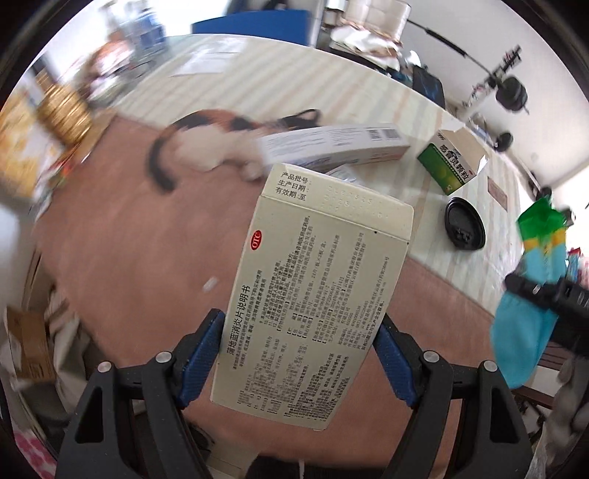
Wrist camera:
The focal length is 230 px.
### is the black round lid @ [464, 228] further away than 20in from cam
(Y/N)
N

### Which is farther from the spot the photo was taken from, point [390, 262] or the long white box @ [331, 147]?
the long white box @ [331, 147]

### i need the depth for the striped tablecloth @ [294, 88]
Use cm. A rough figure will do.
About 36cm from the camera.

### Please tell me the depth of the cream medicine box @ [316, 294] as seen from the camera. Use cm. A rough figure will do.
Roughly 10cm.

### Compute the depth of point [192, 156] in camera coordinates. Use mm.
I'd estimate 304mm.

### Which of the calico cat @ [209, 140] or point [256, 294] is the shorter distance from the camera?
Going with point [256, 294].

